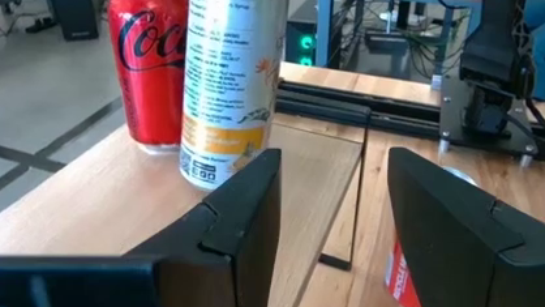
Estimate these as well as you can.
How far must the fingertips go to be at the red cola can at pixel (149, 59)?
=> About 21.8 cm
